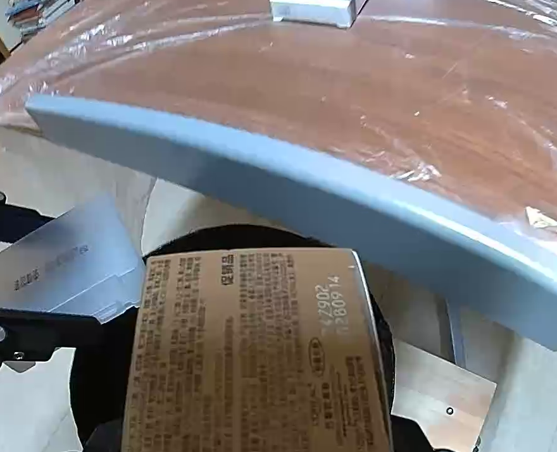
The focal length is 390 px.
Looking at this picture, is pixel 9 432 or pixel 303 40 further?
pixel 9 432

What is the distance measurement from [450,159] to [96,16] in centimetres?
34.0

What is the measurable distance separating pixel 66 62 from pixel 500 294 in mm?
314

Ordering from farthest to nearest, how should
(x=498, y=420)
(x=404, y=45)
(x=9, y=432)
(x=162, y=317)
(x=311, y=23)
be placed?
(x=9, y=432), (x=498, y=420), (x=311, y=23), (x=404, y=45), (x=162, y=317)

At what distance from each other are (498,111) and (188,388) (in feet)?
0.57

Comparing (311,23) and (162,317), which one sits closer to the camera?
(162,317)

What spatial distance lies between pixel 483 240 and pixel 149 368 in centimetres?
9.6

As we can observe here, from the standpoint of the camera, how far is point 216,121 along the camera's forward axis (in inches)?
6.88

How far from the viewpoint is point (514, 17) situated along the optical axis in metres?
0.22

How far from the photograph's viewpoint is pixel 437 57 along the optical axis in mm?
187

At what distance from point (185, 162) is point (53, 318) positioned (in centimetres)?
8.1

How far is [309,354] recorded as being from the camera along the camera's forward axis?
79 mm

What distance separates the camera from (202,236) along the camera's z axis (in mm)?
298

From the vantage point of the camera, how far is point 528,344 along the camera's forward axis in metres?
0.80

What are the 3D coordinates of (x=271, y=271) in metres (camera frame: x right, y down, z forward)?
(-0.002, 0.011, 0.095)

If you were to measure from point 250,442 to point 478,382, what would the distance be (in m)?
0.46

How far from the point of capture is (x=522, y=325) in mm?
112

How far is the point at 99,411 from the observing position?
0.24 meters

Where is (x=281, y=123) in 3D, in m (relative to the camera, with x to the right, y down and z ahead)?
(0.002, -0.045, 0.167)

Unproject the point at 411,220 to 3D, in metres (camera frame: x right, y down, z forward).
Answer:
(0.040, -0.002, 0.112)

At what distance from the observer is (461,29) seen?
0.678 ft

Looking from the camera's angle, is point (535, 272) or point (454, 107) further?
point (454, 107)

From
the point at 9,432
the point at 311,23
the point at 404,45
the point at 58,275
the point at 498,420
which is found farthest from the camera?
the point at 9,432
